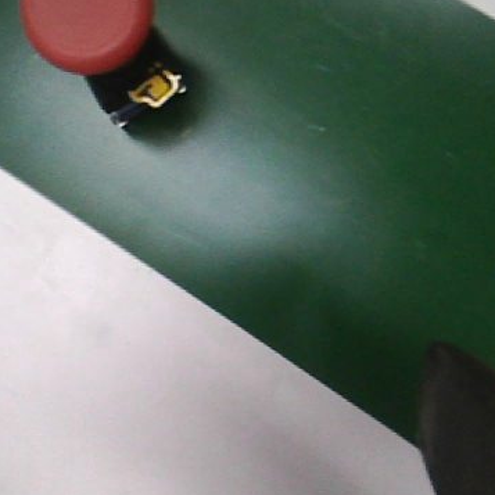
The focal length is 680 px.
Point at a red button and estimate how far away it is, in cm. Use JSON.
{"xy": [88, 0], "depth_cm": 17.1}
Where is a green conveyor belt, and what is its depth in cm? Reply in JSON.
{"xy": [380, 176], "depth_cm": 25.1}
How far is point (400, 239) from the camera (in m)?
0.25
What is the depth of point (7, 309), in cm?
33.4
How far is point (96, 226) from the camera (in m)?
0.26
